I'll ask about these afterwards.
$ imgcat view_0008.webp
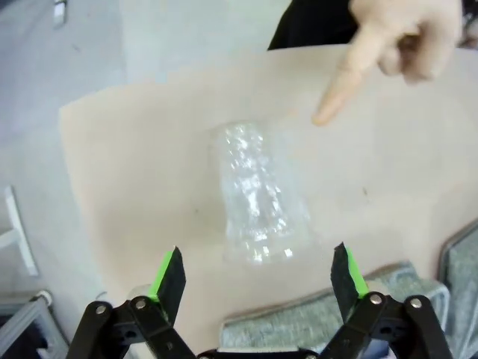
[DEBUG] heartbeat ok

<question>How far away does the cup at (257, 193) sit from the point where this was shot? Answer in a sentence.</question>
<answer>The depth is 28.0 centimeters.</answer>
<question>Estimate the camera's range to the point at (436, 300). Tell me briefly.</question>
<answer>Close to 25.8 centimeters.</answer>
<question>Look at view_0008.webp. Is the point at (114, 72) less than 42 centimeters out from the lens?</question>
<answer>no</answer>
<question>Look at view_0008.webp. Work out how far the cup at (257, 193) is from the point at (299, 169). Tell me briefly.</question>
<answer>roughly 5.0 centimeters</answer>
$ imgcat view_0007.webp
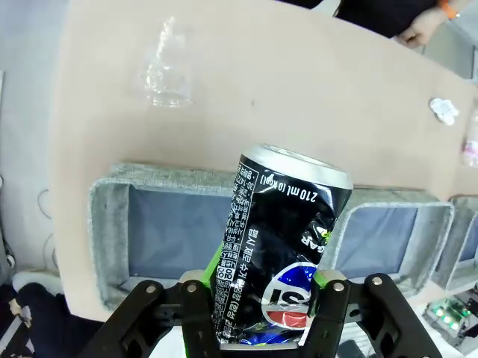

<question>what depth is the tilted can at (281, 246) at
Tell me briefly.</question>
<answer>10.5 centimeters or so.</answer>
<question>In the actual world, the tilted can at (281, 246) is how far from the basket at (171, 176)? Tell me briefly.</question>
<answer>~26.3 centimeters</answer>
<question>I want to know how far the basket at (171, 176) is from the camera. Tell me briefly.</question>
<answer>34.4 centimeters from the camera.</answer>
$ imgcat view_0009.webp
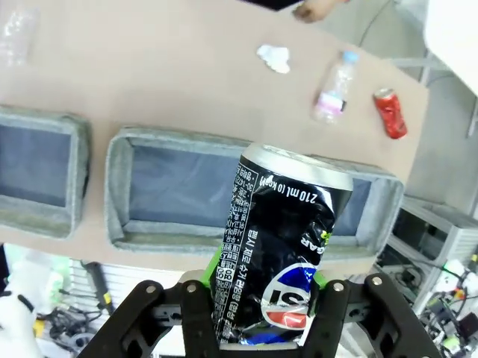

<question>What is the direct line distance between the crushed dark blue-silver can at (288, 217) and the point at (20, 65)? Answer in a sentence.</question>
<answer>My estimate is 59.1 centimeters.</answer>
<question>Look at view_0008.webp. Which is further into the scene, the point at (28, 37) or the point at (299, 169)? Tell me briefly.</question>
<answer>the point at (28, 37)</answer>
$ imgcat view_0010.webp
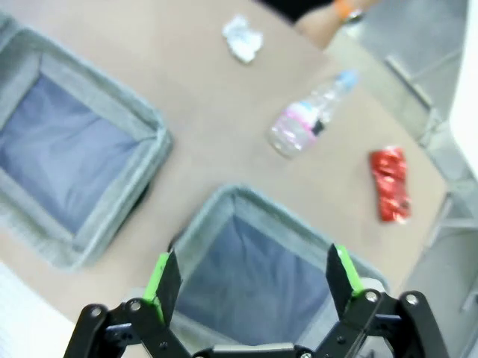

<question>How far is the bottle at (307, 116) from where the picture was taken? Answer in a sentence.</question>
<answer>It's 34.9 centimeters away.</answer>
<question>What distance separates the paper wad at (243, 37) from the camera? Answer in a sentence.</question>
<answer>That's 36.9 centimeters.</answer>
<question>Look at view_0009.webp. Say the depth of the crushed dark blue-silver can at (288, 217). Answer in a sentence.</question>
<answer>Its depth is about 10.0 centimeters.</answer>
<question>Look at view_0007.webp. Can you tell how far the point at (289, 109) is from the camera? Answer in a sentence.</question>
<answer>I'd say 40.3 centimeters.</answer>
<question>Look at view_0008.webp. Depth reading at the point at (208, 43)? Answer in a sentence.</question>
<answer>It's 106.1 centimeters away.</answer>
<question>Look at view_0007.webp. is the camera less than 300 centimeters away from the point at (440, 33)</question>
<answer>yes</answer>
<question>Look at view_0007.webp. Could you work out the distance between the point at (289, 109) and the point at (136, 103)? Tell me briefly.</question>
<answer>Around 23.1 centimeters.</answer>
